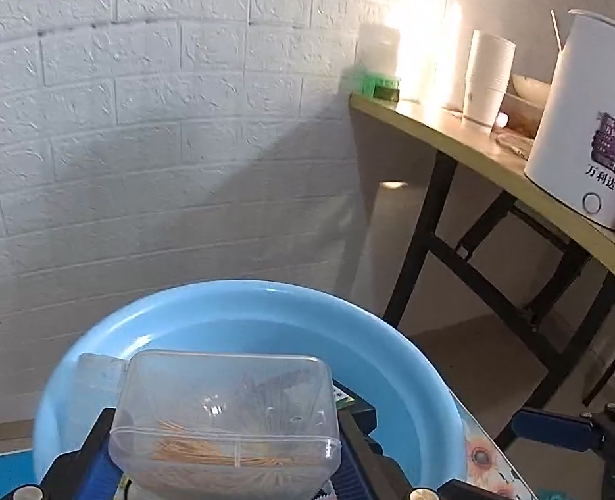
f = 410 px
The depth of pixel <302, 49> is 60.3 centimetres.
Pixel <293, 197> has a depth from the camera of 74.2 centimetres.
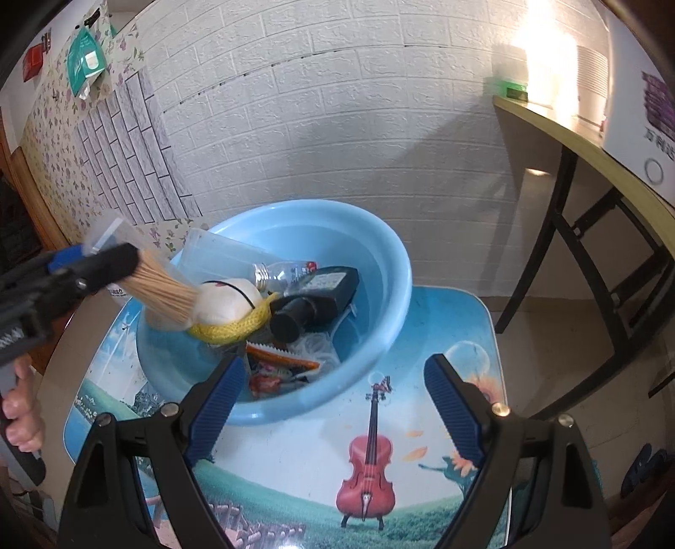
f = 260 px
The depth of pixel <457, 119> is 45.1 centimetres.
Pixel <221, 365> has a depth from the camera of 9.6 centimetres.
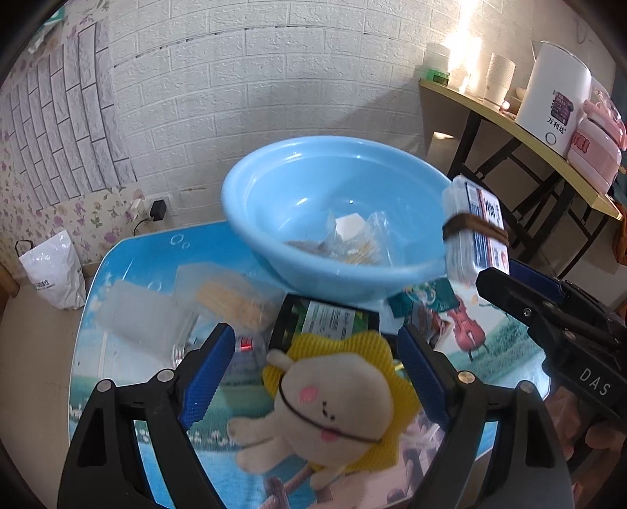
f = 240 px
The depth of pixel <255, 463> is 11.9 centimetres.
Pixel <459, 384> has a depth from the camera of 6.3 centimetres.
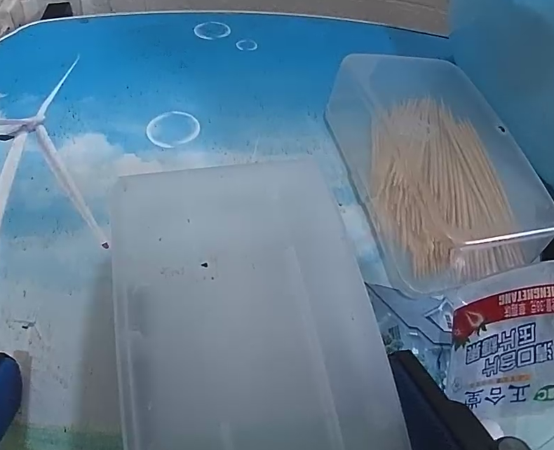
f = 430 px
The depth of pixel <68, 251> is 12.8 centimetres.
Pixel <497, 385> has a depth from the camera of 9.5 centimetres.
